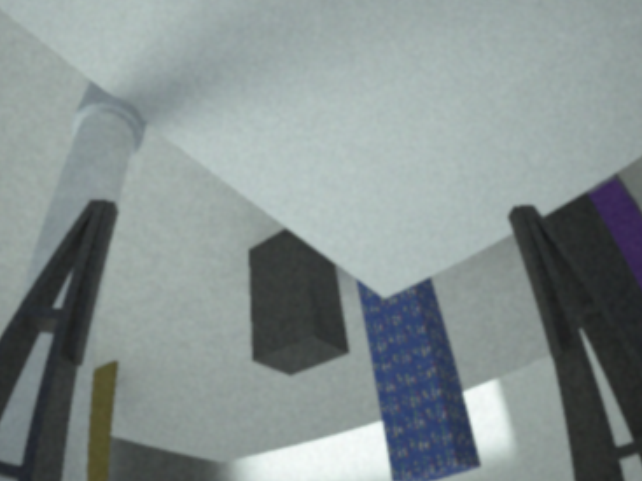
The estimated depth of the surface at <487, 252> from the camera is 92.3 in.
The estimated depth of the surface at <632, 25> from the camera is 18.8 in.
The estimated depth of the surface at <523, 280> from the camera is 104.5 in.
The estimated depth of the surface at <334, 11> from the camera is 17.3 in.
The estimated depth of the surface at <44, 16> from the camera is 15.3 in.
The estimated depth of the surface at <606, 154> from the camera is 26.2 in.
